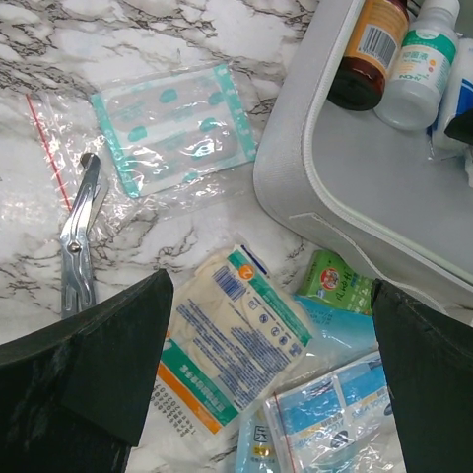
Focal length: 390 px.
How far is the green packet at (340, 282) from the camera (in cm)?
26.6
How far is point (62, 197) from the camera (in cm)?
22.2
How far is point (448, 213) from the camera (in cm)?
32.2
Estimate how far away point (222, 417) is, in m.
0.245
